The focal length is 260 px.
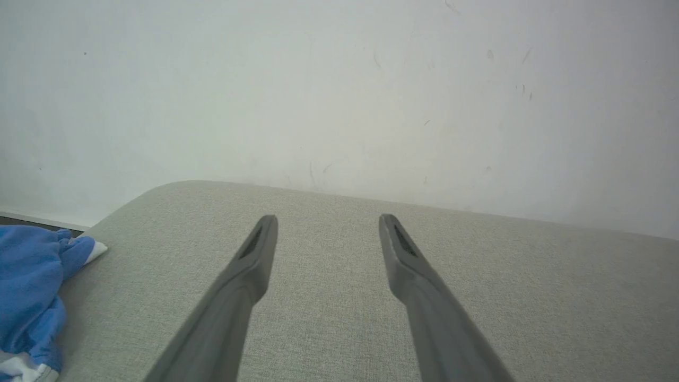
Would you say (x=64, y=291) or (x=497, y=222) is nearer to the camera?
(x=64, y=291)

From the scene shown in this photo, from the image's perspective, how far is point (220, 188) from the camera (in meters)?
0.480

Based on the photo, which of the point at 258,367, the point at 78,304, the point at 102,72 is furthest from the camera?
the point at 102,72

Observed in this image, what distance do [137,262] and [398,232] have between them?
0.339 metres

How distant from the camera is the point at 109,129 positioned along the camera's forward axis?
0.634m

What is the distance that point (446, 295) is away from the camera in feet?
0.214

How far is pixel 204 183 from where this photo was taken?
0.500 meters

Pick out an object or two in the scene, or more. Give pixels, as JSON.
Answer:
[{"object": "garment", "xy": [27, 275]}]

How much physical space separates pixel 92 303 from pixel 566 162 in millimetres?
810

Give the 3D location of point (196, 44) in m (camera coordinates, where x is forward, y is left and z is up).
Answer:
(0.513, 0.283, 0.284)

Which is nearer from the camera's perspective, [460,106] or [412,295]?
[412,295]

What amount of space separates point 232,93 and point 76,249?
1.279 feet

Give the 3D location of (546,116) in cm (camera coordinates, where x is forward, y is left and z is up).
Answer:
(49.9, -41.5, 13.5)

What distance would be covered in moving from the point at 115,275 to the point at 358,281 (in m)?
0.272

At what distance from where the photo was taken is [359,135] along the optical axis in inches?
22.26

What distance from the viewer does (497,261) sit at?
1.059 ft

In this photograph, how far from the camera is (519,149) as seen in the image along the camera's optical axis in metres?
0.538

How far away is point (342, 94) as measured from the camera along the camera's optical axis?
527mm
